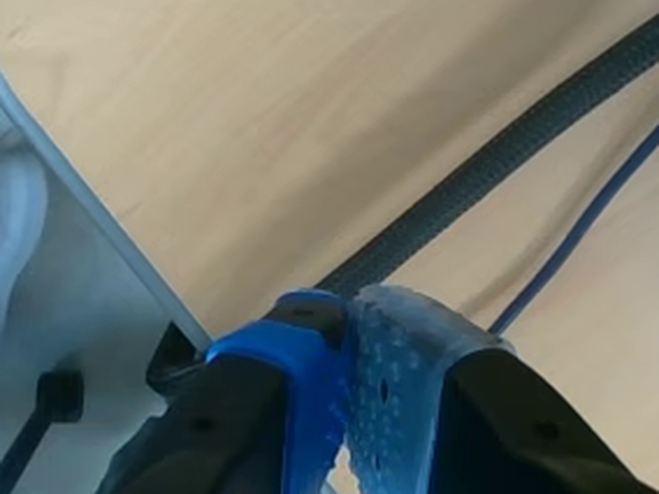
Of the spot at pixel (x=207, y=407) and the spot at pixel (x=119, y=80), the one in front from the camera's view is the spot at pixel (x=207, y=407).
In the real scene, the spot at pixel (x=1, y=400) and the spot at pixel (x=93, y=381) are separated by 13 cm, point to point.
Measured from the camera, the farther of the spot at pixel (x=24, y=226) and the spot at pixel (x=121, y=56) is the spot at pixel (x=24, y=226).
From where the picture was taken, the spot at pixel (x=61, y=304) is about 113 cm away.
As the crow flies, the spot at pixel (x=121, y=56) to the spot at pixel (x=207, y=407) is 25 cm.
The actual distance between the spot at pixel (x=61, y=304) and the spot at pixel (x=119, y=80) is close to 85 cm.
